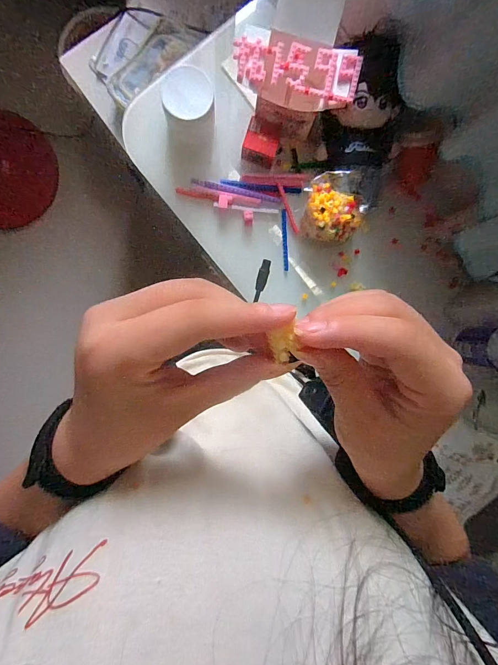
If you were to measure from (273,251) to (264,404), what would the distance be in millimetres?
341

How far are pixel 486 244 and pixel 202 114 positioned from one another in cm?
46.4

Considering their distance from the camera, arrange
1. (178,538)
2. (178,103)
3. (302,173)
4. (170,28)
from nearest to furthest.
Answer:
(178,538) < (178,103) < (302,173) < (170,28)

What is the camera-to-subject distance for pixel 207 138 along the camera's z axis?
1.756 feet

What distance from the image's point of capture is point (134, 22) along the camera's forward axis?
0.685m

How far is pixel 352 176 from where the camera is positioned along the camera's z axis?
54.4 cm

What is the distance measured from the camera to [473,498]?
0.568m

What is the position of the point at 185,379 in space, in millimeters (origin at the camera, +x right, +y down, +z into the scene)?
(-30, 22, 159)

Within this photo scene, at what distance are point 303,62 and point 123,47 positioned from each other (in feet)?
1.443

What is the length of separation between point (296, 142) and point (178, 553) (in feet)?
1.863

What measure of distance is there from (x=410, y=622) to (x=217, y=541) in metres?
0.103

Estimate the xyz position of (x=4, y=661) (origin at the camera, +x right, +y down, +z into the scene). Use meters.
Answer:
(-0.097, 0.130, 0.131)

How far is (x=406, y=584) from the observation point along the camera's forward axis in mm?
181

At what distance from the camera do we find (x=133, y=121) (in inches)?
21.60

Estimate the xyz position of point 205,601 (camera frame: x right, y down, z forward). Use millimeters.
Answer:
(-20, 122, 152)

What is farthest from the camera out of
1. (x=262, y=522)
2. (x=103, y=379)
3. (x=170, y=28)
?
(x=170, y=28)

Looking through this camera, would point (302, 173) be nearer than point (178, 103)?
No

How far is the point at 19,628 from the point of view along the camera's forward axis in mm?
141

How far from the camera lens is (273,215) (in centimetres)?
57.4

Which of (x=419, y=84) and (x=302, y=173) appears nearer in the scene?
(x=419, y=84)

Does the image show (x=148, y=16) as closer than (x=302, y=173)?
No

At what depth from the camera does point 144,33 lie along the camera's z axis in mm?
679

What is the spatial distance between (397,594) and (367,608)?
0.075ft
